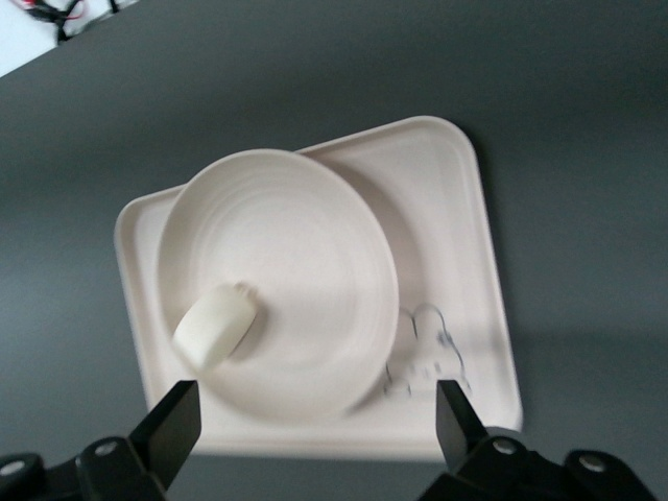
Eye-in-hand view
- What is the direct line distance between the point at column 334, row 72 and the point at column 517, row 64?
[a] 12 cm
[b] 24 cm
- a
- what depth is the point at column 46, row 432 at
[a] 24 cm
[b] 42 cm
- b
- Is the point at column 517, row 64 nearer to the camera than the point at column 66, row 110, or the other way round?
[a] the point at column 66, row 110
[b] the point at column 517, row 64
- b
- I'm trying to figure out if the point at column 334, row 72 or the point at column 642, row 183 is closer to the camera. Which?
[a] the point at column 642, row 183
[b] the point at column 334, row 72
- a
